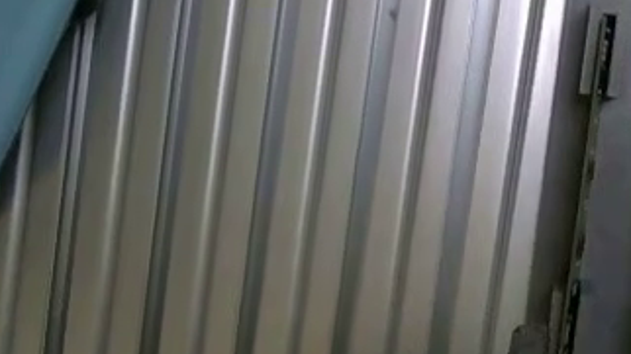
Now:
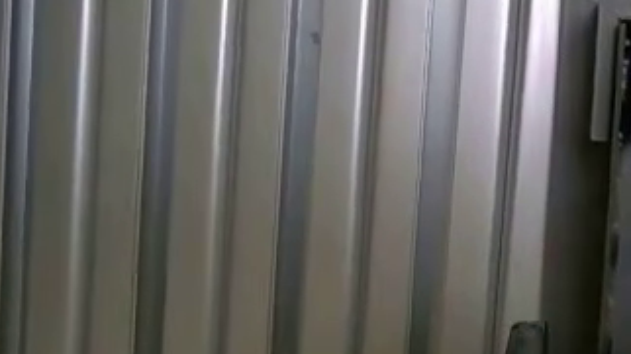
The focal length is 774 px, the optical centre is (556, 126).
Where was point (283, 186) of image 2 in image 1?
[363, 117]
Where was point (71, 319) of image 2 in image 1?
[209, 201]
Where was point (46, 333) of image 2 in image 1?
[190, 209]
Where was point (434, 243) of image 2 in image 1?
[466, 163]
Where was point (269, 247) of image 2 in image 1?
[351, 159]
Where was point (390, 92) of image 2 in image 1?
[443, 56]
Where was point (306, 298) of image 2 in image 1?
[375, 196]
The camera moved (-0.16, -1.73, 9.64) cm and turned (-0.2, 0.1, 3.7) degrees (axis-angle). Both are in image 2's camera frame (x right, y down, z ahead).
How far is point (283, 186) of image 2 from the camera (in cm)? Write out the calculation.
In image 1: (363, 117)
Lens distortion: small
Without the rotation = (363, 117) rotated by (0.2, -0.1, -3.7) degrees = (361, 127)
Shift in x = 361 - 283 = 78 px
Pixels from centre = 361 - 556 = -195 px
Depth = (focal length * move right - pixels from centre * move ahead) / shift = (774 * (-0.16) - (-195) * 9.64) / 78 = (-123.84 - (-1879.8)) / 78 = 1755.96 / 78 = 22.5 cm
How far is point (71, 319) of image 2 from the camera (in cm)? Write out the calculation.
In image 1: (209, 201)
Lens distortion: too large to triangulate
Estimated depth: about 22.2 cm
